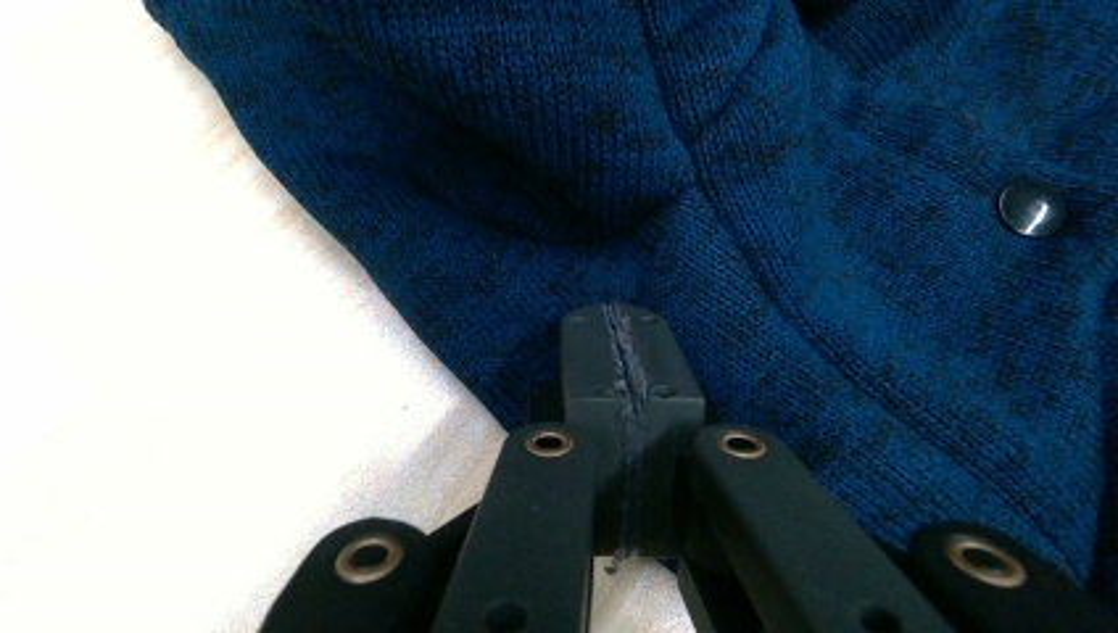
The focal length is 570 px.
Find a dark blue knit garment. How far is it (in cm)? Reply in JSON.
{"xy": [729, 164], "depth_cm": 10.1}
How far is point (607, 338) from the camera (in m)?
0.09
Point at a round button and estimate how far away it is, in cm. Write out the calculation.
Pixel: (1029, 201)
Edges: (1000, 208), (1063, 208)
Span in the image = 1063 - 1000 = 63 px
Actual span: about 1.4 cm
Depth = focal length * actual span / span in the image = 570 * 1.4 / 63 = 12.7 cm
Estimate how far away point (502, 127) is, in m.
0.10
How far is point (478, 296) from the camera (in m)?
0.10
